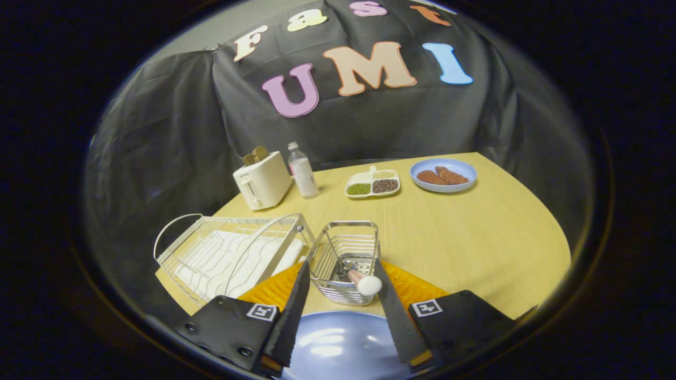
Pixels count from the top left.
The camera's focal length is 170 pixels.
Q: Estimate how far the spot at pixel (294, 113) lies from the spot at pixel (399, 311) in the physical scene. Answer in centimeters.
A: approx 89.8 centimetres
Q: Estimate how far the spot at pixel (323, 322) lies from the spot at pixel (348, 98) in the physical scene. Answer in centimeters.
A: approx 82.6 centimetres
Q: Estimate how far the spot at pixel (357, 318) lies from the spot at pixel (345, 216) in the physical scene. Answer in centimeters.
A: approx 27.0 centimetres
